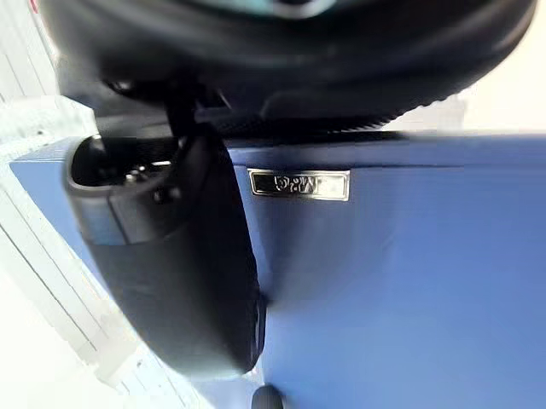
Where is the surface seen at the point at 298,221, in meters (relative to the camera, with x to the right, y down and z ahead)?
(0.006, 0.004, 0.079)

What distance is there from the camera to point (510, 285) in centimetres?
6.7

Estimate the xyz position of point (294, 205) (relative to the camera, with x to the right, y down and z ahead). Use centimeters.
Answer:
(0.5, -0.1, 7.7)

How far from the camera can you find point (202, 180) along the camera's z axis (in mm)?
53

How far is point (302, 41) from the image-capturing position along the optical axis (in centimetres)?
4.2

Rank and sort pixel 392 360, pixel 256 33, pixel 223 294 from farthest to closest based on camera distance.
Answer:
pixel 392 360 → pixel 223 294 → pixel 256 33

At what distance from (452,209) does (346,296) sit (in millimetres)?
42

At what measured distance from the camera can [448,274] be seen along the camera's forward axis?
0.231 ft

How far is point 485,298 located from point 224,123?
3.30 inches

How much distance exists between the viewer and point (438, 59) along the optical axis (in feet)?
0.15

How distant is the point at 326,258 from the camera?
8.1 cm

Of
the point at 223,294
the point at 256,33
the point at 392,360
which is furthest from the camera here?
the point at 392,360

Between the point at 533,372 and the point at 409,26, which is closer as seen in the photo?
the point at 409,26

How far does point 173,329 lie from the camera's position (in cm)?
6.1

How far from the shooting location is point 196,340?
6.3 cm

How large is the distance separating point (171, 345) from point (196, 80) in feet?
0.20

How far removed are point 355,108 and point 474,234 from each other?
4.3cm

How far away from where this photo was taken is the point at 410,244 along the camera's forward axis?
0.07 m

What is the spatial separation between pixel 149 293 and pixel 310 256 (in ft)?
0.15

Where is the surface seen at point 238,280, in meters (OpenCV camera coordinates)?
(-0.011, 0.019, 0.069)

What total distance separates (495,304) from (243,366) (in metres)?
0.07

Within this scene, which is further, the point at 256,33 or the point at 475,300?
the point at 475,300
